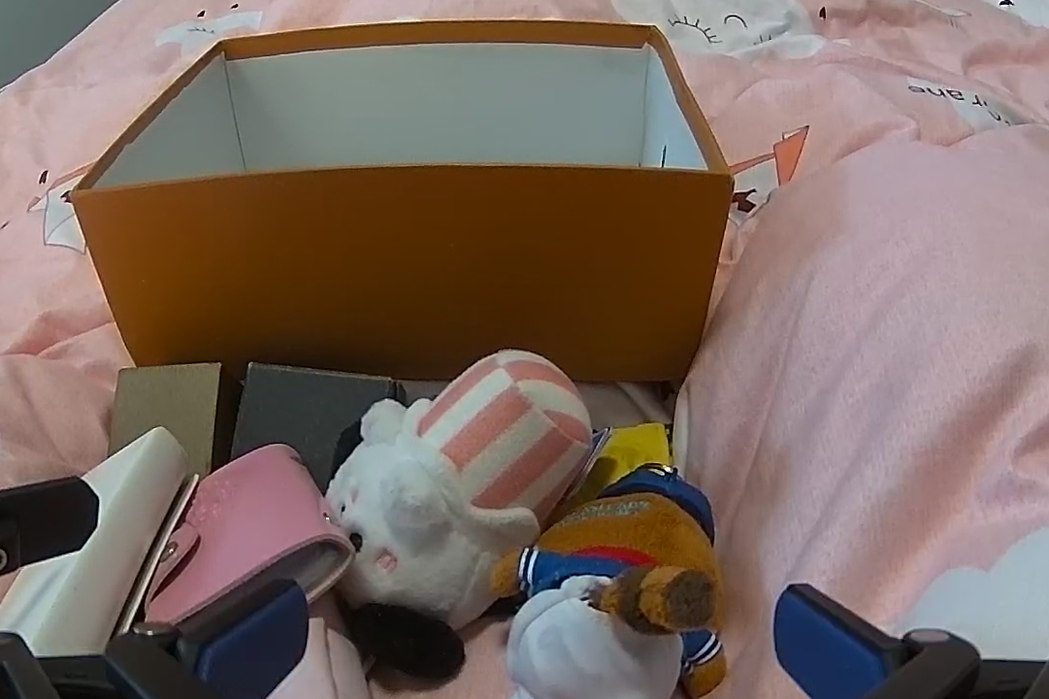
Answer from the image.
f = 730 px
Is the 0.04 metres finger gap too small to fit the striped hat? Yes or no?

yes

Which 3D move takes the orange box at (408,201) to the striped hat at (509,424), stated as camera left/right, up/down and forward/back distances?

right: 0.046 metres, down: 0.092 metres, back: 0.049 metres

